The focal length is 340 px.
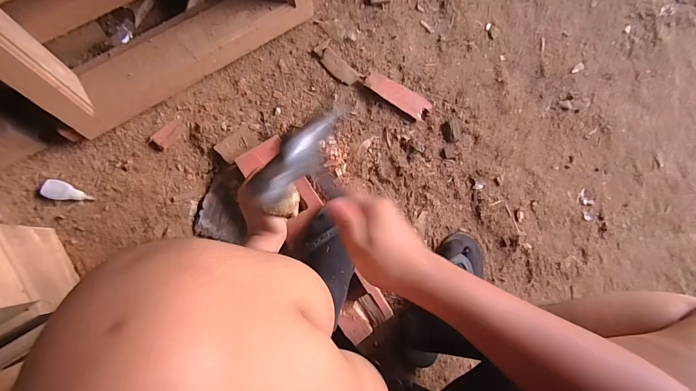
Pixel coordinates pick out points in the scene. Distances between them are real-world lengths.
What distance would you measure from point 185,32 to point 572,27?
0.894 meters

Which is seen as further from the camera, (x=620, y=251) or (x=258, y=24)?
(x=620, y=251)

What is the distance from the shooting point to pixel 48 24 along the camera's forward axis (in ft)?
1.804

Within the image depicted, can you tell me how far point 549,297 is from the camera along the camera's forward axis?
730mm

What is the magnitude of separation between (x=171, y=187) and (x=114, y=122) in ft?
0.500

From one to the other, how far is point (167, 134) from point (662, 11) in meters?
1.231

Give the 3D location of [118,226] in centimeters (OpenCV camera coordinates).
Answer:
(-43.1, 5.8, 62.8)

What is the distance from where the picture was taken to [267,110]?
27.42 inches

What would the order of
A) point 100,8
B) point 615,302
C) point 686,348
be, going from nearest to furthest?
point 686,348 < point 615,302 < point 100,8

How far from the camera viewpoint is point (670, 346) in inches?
16.17

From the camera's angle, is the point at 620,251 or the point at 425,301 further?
the point at 620,251

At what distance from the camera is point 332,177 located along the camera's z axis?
0.689 m

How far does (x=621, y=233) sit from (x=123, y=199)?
3.491ft

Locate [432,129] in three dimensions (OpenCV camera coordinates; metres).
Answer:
(0.190, -0.147, 0.749)

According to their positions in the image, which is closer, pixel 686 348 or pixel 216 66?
pixel 686 348

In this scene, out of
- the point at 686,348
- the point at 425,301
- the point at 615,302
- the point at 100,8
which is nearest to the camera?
the point at 425,301

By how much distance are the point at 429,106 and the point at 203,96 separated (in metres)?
0.481

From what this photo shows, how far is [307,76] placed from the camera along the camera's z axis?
0.715 meters

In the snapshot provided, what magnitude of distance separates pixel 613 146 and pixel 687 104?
0.249 m

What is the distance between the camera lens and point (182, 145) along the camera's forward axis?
0.663m

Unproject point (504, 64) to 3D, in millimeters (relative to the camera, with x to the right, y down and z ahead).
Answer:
(374, -314, 801)

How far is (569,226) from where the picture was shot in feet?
2.504

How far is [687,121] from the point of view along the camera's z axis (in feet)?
2.752
